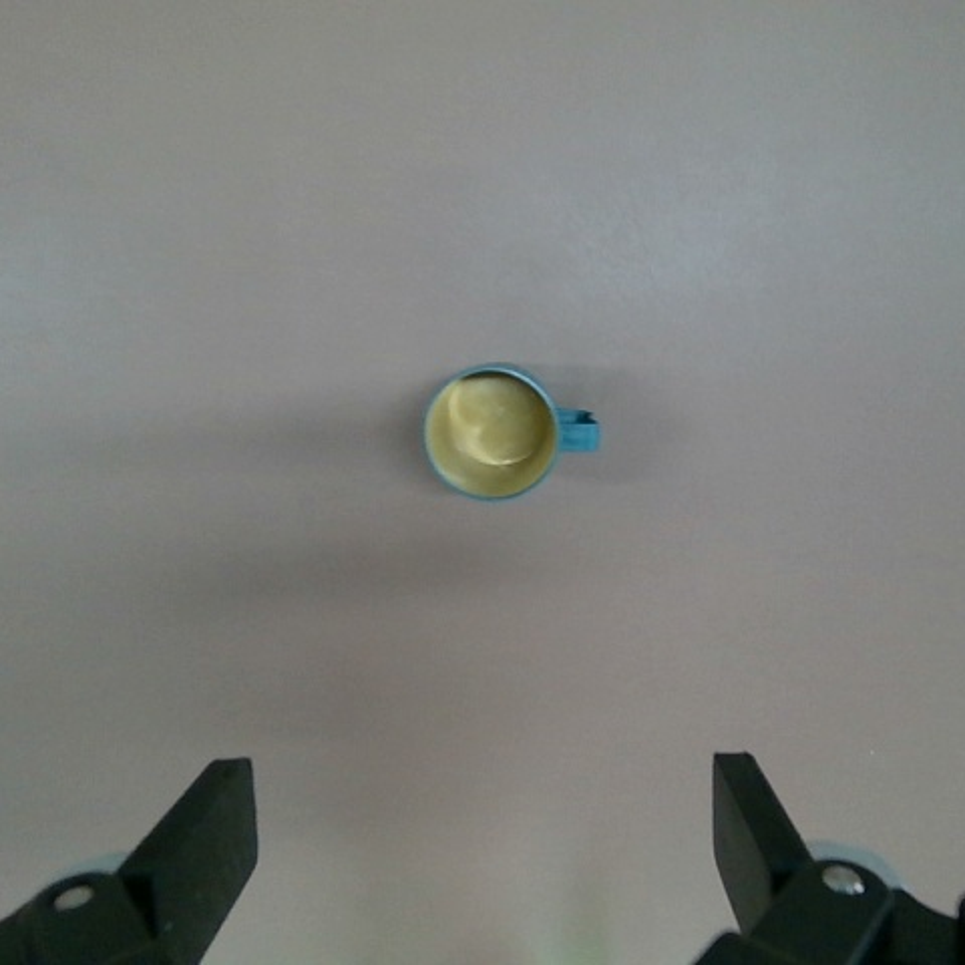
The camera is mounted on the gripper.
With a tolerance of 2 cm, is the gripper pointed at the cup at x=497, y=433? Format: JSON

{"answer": false}

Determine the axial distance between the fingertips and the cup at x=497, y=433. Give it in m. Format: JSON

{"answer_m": 0.396}

